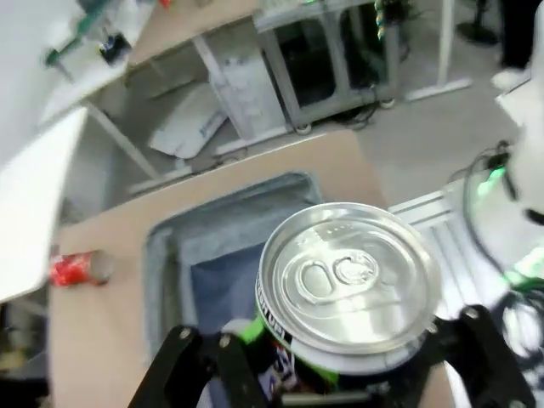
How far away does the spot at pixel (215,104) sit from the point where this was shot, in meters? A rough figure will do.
Its depth is about 1.90 meters.
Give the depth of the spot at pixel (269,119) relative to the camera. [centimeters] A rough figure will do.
I'd estimate 163 centimeters.
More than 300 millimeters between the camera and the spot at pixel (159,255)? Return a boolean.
true
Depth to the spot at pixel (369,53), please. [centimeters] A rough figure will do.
Approximately 143 centimeters.
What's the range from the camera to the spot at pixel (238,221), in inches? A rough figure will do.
Estimated at 15 inches.
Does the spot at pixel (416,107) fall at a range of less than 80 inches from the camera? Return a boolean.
true
